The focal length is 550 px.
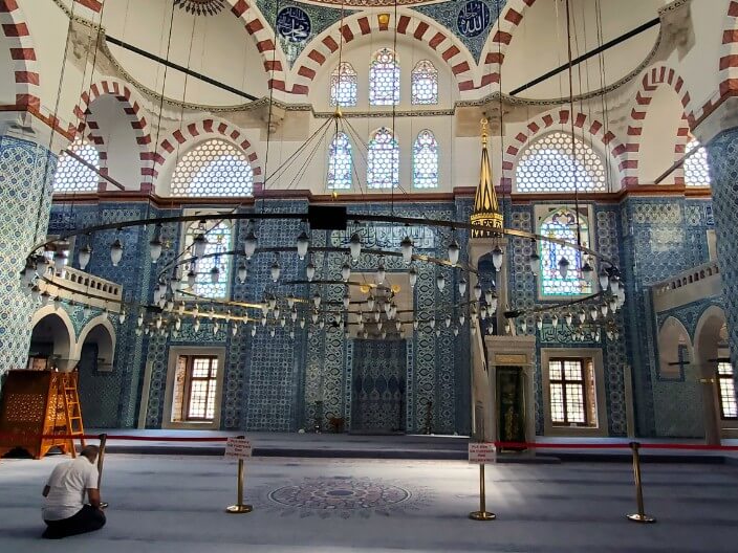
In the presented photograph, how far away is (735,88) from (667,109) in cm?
423

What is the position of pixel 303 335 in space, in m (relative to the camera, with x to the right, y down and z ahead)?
(-1.35, 1.22, 11.29)

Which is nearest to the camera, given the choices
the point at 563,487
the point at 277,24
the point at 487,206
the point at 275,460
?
the point at 563,487

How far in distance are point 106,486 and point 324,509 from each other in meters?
2.35

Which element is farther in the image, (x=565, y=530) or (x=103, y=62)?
(x=103, y=62)

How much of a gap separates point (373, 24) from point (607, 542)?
11.4 m

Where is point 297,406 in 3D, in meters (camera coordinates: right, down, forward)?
(-1.43, 2.61, 10.97)

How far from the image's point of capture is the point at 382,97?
1258cm

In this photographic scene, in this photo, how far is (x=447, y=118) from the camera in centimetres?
1234

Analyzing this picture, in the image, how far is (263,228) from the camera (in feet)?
38.7

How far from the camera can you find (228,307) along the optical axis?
1171 cm

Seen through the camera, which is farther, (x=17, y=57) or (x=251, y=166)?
(x=251, y=166)

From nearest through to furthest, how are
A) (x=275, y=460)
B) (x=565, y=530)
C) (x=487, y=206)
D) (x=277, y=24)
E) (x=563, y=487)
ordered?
(x=565, y=530) → (x=563, y=487) → (x=275, y=460) → (x=487, y=206) → (x=277, y=24)

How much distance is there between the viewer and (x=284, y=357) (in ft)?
36.6

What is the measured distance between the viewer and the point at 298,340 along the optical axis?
1121cm

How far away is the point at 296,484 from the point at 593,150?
1004cm

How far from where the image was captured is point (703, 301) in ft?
30.4

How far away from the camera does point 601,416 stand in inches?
429

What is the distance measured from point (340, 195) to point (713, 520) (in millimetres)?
9127

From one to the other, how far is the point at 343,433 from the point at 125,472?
5270 millimetres

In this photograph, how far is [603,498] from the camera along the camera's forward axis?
523 cm

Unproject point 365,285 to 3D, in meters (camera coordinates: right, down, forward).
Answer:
(-0.06, 0.13, 8.26)
